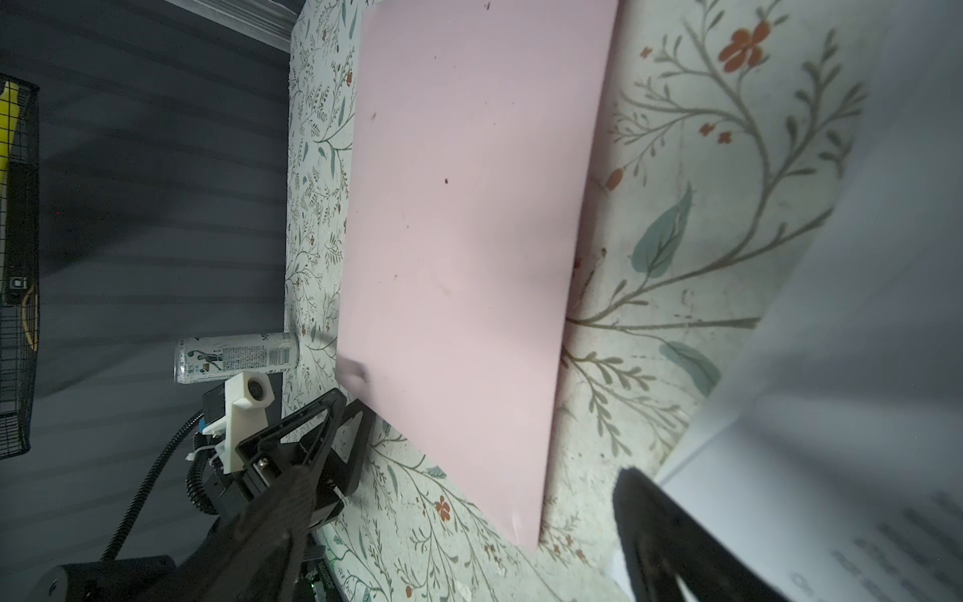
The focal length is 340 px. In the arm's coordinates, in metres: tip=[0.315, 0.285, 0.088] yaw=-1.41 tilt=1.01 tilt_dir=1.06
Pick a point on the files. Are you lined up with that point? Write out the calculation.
Files: at (860, 416)
Where the gripper would land, going straight down: (601, 432)
Offset right in the picture: about 0.072 m
Offset up in the picture: about 0.020 m
Picture right, in the arm's axes = (cos(yaw), sin(yaw)) = (cos(-1.41), sin(-1.41)) = (0.160, -0.987)
Picture up, in the arm's axes = (-sin(yaw), cos(yaw)) = (0.987, 0.160)
Move = offset right * picture right + offset up * picture up = 0.072 * (0.160, -0.987) + 0.020 * (0.987, 0.160) = (0.031, -0.068) m
New position = tip + move = (0.315, 0.285) + (0.031, -0.068) = (0.346, 0.217) m
Distance to move = sqrt(0.031^2 + (-0.068)^2) = 0.075 m
Lined up (within 0.02 m)? 0.075 >= 0.02, so no
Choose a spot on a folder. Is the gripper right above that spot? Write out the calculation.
Folder: at (468, 235)
Where the gripper would land, going straight down: (601, 432)
Offset right in the picture: about -0.073 m
Offset up in the picture: about 0.091 m
Picture right, in the arm's axes = (cos(yaw), sin(yaw)) = (cos(-1.41), sin(-1.41)) = (0.160, -0.987)
Picture up, in the arm's axes = (-sin(yaw), cos(yaw)) = (0.987, 0.160)
Move = offset right * picture right + offset up * picture up = -0.073 * (0.160, -0.987) + 0.091 * (0.987, 0.160) = (0.078, 0.087) m
New position = tip + move = (0.315, 0.285) + (0.078, 0.087) = (0.393, 0.372) m
Distance to move = sqrt(0.078^2 + 0.087^2) = 0.117 m
Lined up (within 0.02 m)? 0.117 >= 0.02, so no
